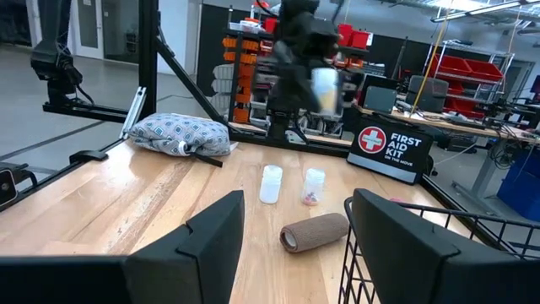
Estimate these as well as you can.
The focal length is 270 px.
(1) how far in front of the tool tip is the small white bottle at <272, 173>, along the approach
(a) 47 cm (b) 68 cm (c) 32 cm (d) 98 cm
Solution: c
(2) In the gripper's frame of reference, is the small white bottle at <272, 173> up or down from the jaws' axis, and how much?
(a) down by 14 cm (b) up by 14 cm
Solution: a
